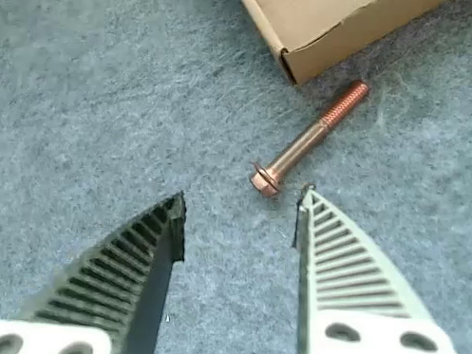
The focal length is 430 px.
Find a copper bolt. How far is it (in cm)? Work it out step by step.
Position in the image: (310, 138)
Edge pixels: (257, 189), (356, 81)
Span in pixels = √((356 − 257)² + (189 − 81)²) = 147 px
Real span ≈ 7.5 cm
Distance = focal length × real span ÷ span in pixels = 430 × 7.5 ÷ 147 = 21.9 cm
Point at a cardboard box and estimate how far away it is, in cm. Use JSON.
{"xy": [352, 23], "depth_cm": 18.5}
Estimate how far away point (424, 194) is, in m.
0.202
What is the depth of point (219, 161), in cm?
23.9
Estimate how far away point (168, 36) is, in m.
0.265
